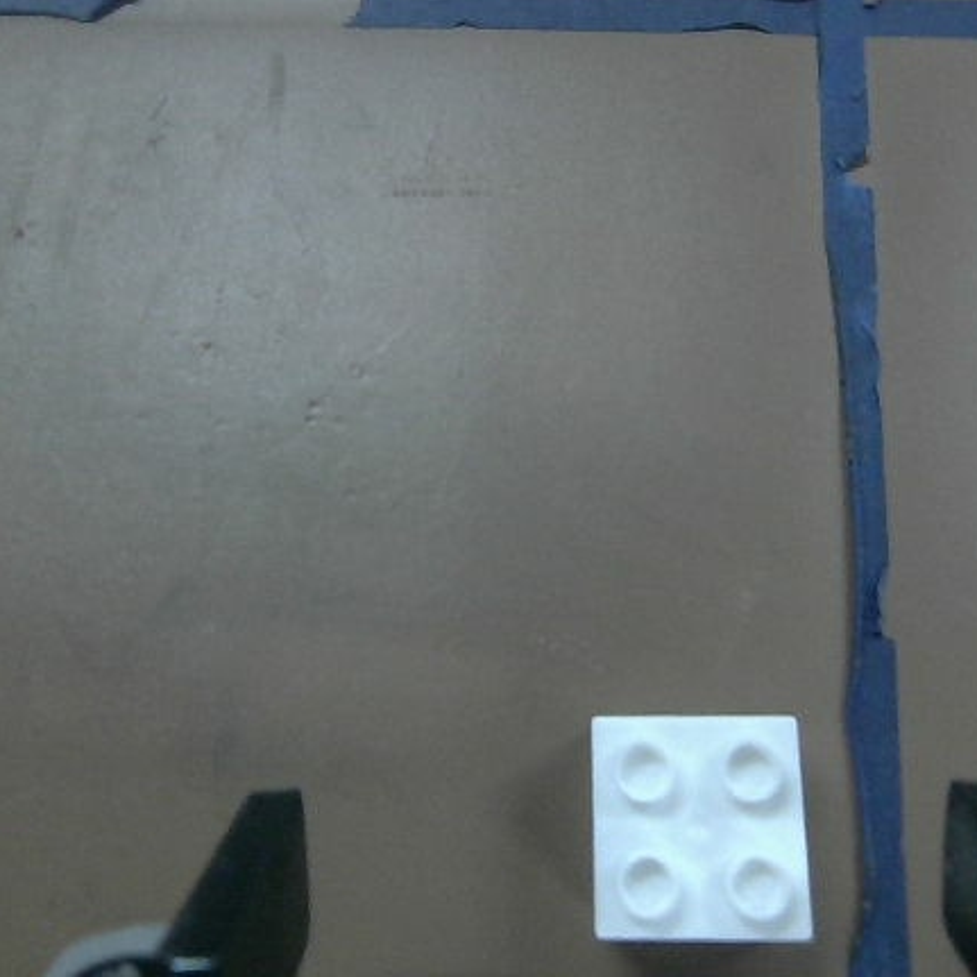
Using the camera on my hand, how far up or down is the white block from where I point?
0.004 m down

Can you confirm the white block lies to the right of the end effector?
Yes

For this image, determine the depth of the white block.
About 0.156 m

